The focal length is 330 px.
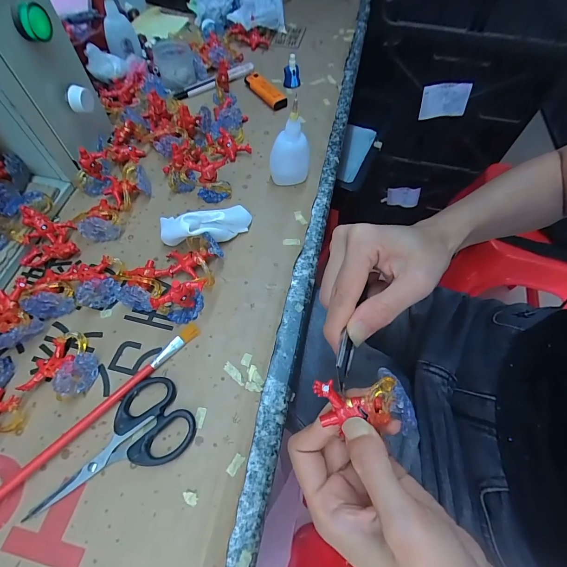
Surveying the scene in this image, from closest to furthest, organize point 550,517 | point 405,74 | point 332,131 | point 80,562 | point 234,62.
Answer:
1. point 80,562
2. point 550,517
3. point 332,131
4. point 234,62
5. point 405,74

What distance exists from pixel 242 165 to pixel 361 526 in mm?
378

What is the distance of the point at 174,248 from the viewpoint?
348mm

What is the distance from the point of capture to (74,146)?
37.1 cm

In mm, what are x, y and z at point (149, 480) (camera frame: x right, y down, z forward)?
(-101, 150, 247)

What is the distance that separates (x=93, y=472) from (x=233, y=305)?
0.558 ft

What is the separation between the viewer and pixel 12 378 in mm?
283

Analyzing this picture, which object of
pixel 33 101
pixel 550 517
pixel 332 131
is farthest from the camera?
pixel 332 131

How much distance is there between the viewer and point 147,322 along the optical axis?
12.15 inches

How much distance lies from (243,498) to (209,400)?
77 mm

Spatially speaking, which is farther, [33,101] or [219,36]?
[219,36]

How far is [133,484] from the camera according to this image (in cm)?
24.6

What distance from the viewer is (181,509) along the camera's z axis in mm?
238

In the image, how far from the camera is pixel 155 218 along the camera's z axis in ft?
1.21

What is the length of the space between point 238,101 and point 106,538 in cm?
51.1

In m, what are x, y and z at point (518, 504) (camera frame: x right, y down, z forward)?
(0.199, 0.187, 0.275)

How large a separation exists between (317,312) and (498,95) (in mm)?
743

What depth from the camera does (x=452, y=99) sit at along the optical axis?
2.554ft

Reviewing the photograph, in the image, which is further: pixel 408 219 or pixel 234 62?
pixel 408 219

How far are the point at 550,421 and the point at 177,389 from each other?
318 millimetres

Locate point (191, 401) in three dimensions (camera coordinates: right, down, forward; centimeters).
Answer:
(-7.7, 9.9, 27.5)

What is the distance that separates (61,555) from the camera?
0.23 meters

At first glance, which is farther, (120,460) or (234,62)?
(234,62)
